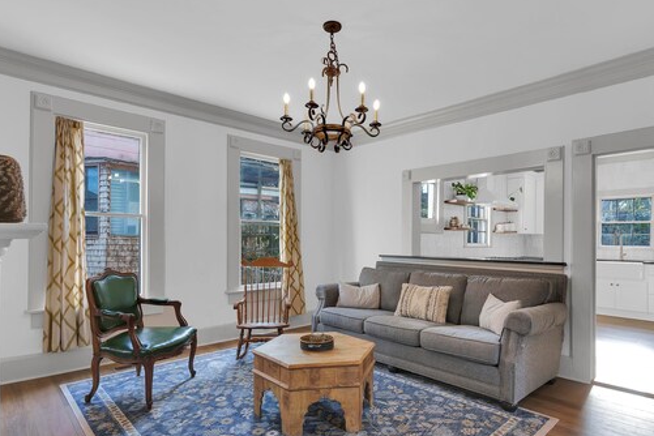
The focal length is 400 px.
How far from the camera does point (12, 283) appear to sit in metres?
3.54

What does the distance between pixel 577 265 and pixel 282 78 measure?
3277 mm

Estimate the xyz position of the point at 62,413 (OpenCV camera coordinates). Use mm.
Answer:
(-1925, 1424, 2888)

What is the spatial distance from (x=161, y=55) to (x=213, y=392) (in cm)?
286

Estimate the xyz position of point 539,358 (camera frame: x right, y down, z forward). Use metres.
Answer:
(1.75, 1.16, 3.15)

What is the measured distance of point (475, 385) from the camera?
303 cm

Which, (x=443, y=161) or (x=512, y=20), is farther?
(x=443, y=161)

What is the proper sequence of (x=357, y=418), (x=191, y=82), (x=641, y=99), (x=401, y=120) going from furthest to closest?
(x=401, y=120), (x=191, y=82), (x=641, y=99), (x=357, y=418)

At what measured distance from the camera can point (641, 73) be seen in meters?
3.30

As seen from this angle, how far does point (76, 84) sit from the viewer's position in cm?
390

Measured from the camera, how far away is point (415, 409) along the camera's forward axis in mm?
2868

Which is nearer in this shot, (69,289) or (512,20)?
(512,20)

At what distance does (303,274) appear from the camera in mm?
5640

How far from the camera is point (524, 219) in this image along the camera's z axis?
24.3 feet

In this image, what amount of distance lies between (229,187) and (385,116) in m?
2.13

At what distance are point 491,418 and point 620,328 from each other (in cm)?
407

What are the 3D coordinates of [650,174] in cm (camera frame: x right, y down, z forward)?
(533, -71, 640)

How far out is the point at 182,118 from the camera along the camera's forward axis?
4.64 m

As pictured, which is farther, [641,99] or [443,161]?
[443,161]

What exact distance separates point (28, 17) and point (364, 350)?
3.37 meters

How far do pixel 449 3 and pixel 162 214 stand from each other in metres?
3.42

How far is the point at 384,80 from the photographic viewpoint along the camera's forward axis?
391 cm

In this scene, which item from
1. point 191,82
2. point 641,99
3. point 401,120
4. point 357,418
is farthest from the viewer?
point 401,120
